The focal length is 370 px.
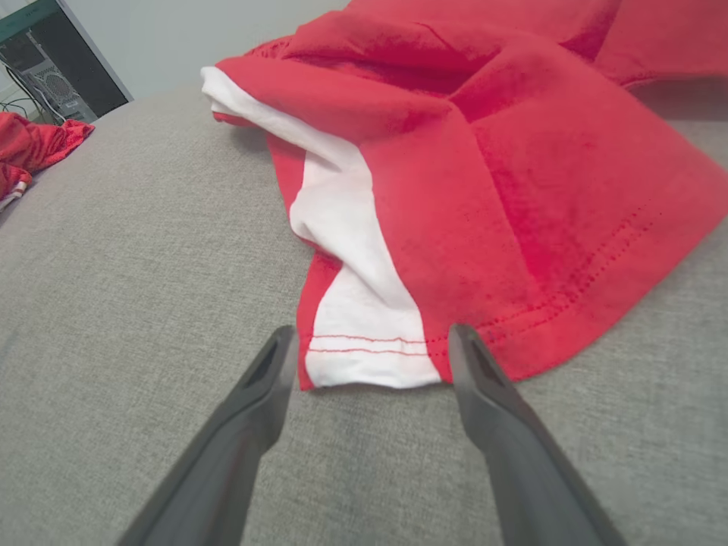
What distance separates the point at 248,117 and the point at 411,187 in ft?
0.352

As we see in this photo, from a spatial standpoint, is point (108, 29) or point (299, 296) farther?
point (108, 29)

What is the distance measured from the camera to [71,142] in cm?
40.2

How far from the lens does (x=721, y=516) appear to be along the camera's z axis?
68 millimetres

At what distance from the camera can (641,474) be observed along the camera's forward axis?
7.7cm

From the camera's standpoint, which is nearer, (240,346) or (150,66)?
(240,346)

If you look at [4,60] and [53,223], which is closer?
[53,223]

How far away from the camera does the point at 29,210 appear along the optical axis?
311mm

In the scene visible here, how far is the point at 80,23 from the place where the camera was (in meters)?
0.762

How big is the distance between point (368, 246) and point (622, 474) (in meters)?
0.094

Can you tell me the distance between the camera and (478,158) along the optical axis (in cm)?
13.2

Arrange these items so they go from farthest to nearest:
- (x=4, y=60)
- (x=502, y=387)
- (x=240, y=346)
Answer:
(x=4, y=60) > (x=240, y=346) > (x=502, y=387)

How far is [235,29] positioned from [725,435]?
80.3 centimetres

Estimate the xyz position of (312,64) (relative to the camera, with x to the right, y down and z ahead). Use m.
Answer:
(-0.028, -0.113, 0.211)

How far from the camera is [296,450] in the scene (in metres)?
0.107

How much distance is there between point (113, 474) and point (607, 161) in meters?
0.195

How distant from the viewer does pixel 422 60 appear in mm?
184

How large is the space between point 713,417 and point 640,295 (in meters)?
0.034

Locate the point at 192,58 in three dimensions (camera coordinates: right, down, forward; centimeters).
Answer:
(-32.5, -40.8, 73.9)

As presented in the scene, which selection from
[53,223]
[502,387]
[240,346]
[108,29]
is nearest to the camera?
[502,387]

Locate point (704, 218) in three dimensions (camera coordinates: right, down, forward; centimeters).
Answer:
(9.5, -1.5, 10.3)

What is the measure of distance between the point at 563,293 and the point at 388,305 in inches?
2.05

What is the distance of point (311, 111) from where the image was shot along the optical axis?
17.8cm
